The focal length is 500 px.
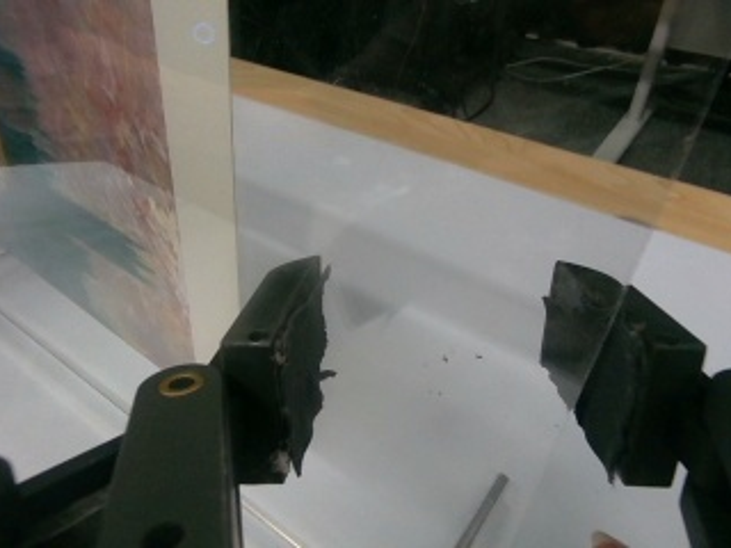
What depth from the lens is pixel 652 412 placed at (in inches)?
2.85

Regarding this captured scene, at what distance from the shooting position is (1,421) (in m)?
0.248

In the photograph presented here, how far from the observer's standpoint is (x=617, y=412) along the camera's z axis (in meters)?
0.075

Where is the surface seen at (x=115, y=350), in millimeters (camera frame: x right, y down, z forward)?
(-135, 41, 272)

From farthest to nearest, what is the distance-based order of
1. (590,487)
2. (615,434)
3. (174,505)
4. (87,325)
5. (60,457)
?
1. (87,325)
2. (60,457)
3. (590,487)
4. (615,434)
5. (174,505)

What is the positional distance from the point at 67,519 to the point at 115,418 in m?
0.202

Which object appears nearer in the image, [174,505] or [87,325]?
[174,505]

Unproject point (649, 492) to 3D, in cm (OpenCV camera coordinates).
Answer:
(11.7, 9.0, 19.7)

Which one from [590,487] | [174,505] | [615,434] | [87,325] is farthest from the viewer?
[87,325]

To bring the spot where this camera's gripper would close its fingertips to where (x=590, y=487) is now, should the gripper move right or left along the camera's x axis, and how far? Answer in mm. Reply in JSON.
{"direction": "right", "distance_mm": 80}

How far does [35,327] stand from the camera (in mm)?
289

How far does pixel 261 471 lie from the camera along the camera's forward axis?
0.266ft

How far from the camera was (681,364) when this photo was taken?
71 mm

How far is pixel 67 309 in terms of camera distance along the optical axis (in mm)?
298

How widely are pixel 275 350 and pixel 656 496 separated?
0.643ft

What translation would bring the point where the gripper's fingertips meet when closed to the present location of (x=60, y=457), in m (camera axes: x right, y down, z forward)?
(-0.153, 0.076, 0.120)

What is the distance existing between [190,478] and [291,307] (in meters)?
0.034

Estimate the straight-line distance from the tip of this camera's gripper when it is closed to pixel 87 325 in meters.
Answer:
0.246

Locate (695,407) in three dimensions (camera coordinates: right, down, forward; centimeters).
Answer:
(4.9, 2.0, 7.0)

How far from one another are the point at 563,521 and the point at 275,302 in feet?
0.559

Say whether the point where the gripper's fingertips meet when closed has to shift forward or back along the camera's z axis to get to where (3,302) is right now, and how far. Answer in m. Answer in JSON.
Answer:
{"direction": "forward", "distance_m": 0.194}

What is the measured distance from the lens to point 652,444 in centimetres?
7.4

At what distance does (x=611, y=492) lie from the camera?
0.199 metres

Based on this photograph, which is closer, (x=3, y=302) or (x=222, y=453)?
(x=222, y=453)

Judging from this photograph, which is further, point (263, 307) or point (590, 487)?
point (590, 487)

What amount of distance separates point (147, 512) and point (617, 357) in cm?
6.7

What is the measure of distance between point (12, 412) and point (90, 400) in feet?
0.123
